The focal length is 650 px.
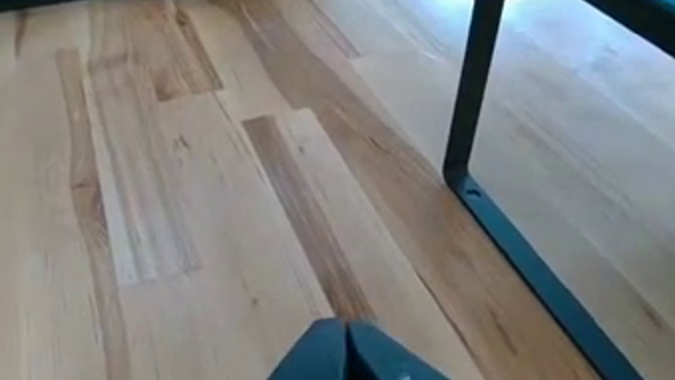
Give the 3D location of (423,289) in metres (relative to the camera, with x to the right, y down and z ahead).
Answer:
(0.038, 0.045, 0.288)

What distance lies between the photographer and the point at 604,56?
17.83 inches

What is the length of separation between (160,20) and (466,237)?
0.306 m

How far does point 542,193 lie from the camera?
34.2 centimetres

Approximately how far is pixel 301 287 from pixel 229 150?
0.113 meters

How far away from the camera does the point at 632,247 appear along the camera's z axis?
0.313 metres

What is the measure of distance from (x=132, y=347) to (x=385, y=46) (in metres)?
0.287

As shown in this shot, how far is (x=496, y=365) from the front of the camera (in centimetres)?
25.8

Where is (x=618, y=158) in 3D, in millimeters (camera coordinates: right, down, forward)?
(154, -17, 368)

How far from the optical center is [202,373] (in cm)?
25.0

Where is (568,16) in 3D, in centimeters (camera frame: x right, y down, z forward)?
(17.0, -12.7, 49.9)

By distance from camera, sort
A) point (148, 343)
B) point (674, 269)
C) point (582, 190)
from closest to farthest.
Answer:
point (148, 343) < point (674, 269) < point (582, 190)

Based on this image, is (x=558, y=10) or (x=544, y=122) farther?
(x=558, y=10)

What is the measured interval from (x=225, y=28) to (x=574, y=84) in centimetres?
24.5

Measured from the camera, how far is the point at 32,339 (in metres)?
0.260

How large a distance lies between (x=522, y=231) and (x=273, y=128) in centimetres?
15.4

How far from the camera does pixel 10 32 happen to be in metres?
0.475

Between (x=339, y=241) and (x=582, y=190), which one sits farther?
(x=582, y=190)

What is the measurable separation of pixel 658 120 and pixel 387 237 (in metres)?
0.195

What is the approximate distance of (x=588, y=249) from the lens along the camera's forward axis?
1.022 feet

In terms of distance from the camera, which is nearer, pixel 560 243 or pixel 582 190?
pixel 560 243

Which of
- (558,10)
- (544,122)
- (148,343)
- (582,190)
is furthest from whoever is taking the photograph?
(558,10)

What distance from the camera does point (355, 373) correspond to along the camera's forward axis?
0.084m
